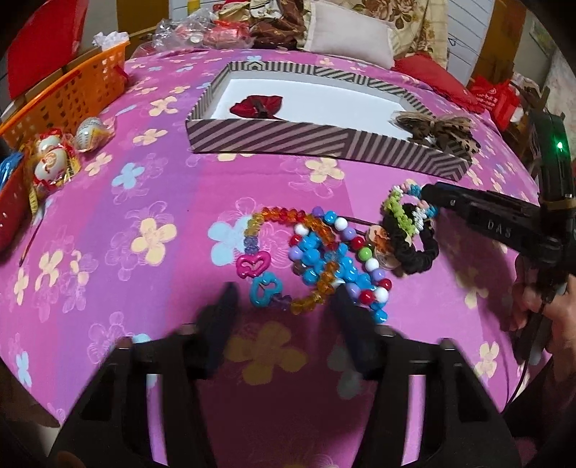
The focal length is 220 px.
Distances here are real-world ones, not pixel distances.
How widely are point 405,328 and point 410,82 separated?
0.683 meters

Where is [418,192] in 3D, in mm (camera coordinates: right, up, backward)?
(133, 43, -190)

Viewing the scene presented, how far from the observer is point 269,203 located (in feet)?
0.552

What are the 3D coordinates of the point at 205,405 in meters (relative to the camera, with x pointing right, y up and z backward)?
(-0.044, -0.093, -0.090)

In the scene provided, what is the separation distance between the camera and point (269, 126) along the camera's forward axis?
0.172 m

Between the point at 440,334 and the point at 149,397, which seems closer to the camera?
the point at 149,397

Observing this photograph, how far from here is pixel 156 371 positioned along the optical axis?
2.35 inches

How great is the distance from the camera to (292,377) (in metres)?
0.105

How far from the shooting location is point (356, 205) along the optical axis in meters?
0.176

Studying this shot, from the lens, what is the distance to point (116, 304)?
11.2 cm

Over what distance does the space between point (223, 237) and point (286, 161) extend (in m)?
0.096

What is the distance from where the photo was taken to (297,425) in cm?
8.8

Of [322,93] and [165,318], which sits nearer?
[165,318]

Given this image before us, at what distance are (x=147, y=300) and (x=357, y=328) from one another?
4.85 inches

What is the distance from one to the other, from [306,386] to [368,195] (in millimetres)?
157

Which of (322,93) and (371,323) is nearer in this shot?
(371,323)

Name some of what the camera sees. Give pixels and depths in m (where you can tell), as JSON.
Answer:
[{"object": "flower bracelet", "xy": [405, 212]}, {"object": "black scrunchie", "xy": [411, 250], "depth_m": 0.129}, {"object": "amber bead bracelet", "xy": [310, 251]}]

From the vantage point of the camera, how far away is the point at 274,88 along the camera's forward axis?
0.291 metres
